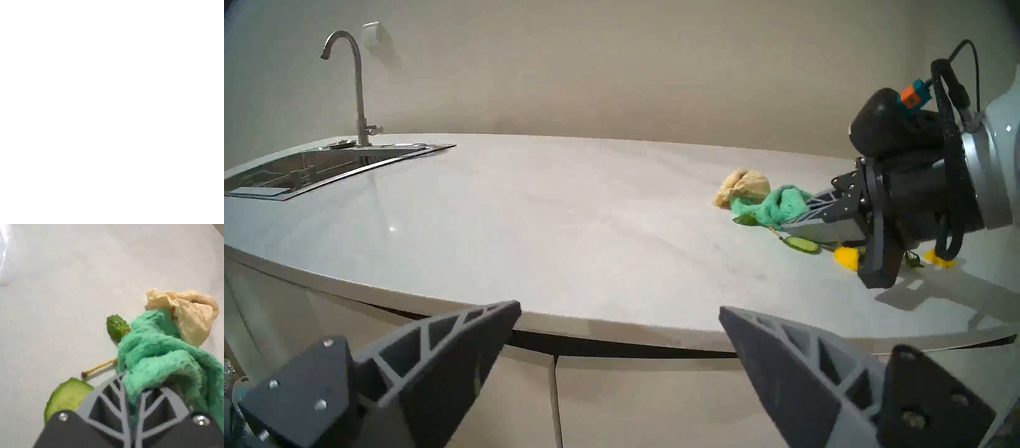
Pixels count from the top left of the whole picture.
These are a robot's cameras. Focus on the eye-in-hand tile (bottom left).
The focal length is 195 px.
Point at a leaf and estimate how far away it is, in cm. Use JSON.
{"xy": [116, 325], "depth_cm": 13.5}
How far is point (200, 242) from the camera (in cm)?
42.6
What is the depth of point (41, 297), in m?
0.12
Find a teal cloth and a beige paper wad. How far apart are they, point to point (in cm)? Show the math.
Teal cloth: at (162, 361), depth ≈ 10.0 cm
Beige paper wad: at (190, 313), depth ≈ 14.7 cm
Difference in the image plane ≈ 3.9 cm
Depth difference = 14.7 - 10.0 = 4.7 cm
Straight-line distance = √(difference in the image plane² + depth difference²) = √(3.9² + 4.7²) = 6.1 cm
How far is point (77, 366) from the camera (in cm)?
10.8
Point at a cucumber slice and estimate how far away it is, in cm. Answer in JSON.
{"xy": [68, 397], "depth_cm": 9.3}
